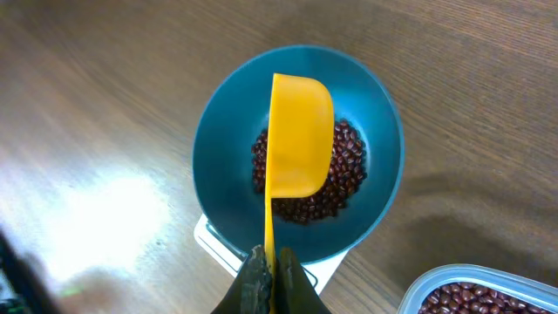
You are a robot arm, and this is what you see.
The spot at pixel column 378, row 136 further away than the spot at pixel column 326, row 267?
No
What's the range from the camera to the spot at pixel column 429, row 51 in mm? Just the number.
285
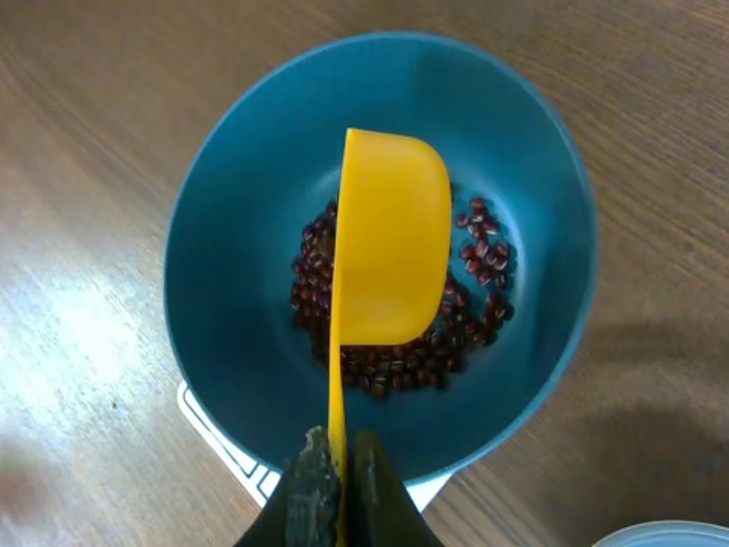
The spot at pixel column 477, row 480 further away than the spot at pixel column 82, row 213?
No
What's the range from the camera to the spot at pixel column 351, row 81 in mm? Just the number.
209
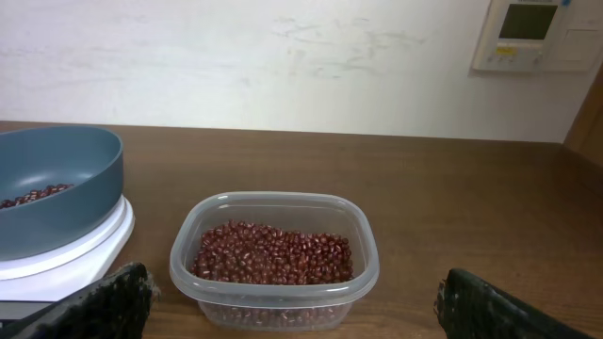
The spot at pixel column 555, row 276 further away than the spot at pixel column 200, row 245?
Yes
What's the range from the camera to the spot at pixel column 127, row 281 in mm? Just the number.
84
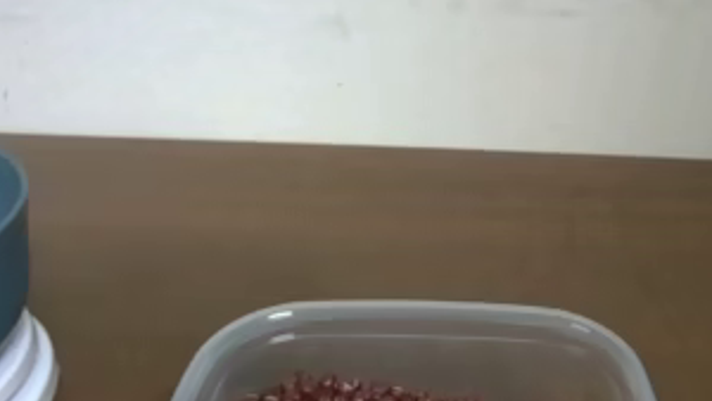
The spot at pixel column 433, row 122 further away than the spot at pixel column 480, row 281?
Yes
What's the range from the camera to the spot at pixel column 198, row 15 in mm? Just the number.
605
